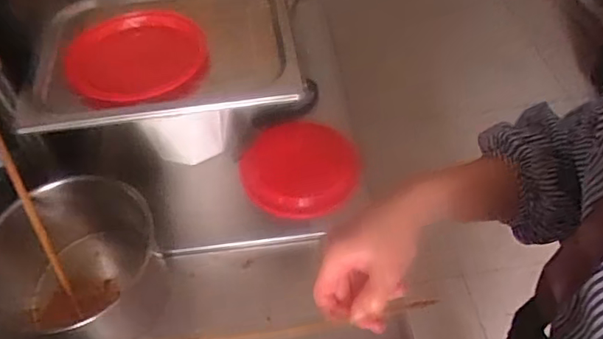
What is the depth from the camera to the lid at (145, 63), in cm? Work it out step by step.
Edges: (64, 72), (207, 43)
Actual size across the line of sight ≈ 17.4 cm
Apparent size = √((207 - 64)² + (72 - 43)²) = 146 px
Focal length ≈ 540 px
Distance = focal length · actual size / apparent size = 540 · 17.4 / 146 = 64.4 cm
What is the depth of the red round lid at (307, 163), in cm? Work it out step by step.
Edges: (239, 168), (361, 168)
Actual size across the line of sight ≈ 16.9 cm
Apparent size = 361 - 239 = 122 px
Distance = focal length · actual size / apparent size = 540 · 16.9 / 122 = 74.8 cm
